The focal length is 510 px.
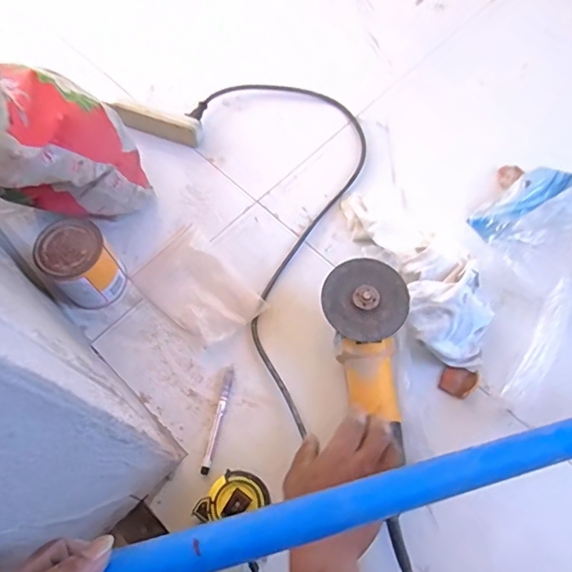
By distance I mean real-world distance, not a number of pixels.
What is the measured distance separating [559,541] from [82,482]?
1.698 ft

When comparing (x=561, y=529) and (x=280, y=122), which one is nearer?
(x=561, y=529)

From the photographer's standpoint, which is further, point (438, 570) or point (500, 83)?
point (500, 83)

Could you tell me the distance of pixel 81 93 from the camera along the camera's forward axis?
2.041 ft

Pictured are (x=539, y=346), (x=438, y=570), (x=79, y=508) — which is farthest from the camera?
(x=539, y=346)

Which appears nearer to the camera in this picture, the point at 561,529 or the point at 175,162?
the point at 561,529

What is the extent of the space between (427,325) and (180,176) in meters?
0.425

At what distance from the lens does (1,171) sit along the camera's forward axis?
52.2 cm

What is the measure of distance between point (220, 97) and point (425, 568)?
0.729 metres

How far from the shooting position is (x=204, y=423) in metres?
0.624

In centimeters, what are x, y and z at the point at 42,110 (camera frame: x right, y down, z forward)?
(-26.1, -18.8, 54.5)

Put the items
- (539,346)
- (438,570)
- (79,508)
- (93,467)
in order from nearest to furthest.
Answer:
(93,467) → (79,508) → (438,570) → (539,346)

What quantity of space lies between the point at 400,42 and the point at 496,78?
0.176 meters

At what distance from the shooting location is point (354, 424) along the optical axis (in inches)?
19.34

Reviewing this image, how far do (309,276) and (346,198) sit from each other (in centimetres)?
13.4

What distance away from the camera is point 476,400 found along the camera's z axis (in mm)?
628

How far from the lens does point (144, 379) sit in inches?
25.60

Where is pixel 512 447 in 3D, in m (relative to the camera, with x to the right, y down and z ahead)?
(0.188, 0.133, 0.421)

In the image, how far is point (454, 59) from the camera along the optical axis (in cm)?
87.9

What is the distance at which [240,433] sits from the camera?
62.3 cm

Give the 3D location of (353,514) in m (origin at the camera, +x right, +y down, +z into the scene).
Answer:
(0.050, 0.168, 0.373)

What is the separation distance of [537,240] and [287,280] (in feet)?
1.126

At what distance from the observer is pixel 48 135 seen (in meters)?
0.546
